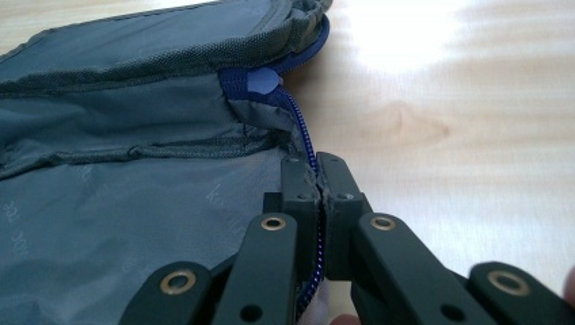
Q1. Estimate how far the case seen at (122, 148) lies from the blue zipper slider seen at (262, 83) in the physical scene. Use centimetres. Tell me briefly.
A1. I'd say 9.7 cm.

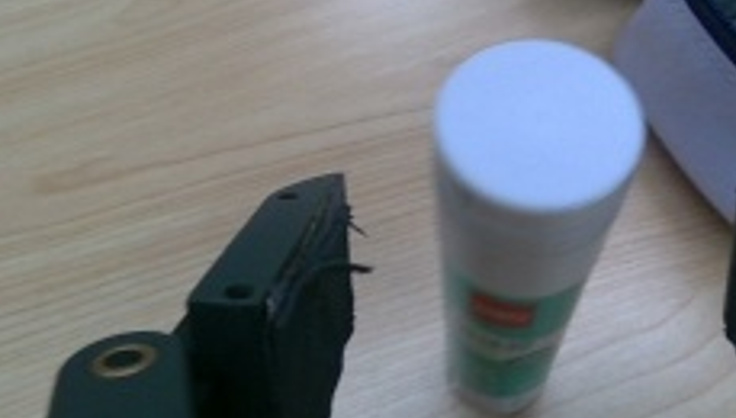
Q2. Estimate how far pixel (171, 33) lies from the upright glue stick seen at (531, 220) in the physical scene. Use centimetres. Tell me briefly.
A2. I'd say 17.4 cm.

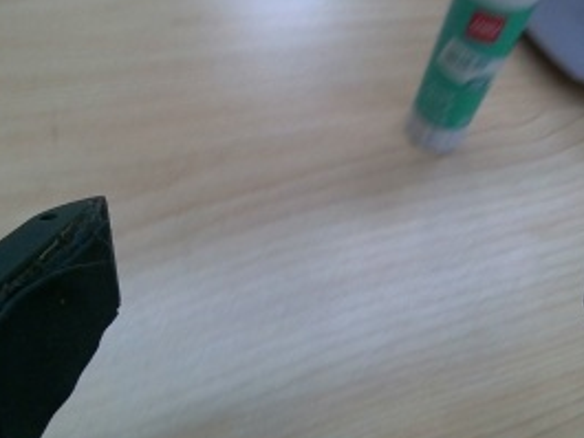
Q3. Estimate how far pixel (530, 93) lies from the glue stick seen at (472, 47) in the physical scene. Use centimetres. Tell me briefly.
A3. I'd say 8.4 cm.

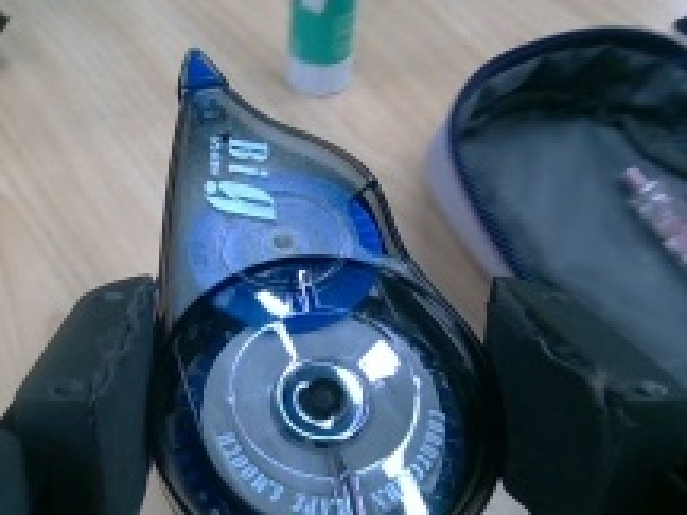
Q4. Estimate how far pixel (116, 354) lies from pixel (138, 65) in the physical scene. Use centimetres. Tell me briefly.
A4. I'd say 23.0 cm.

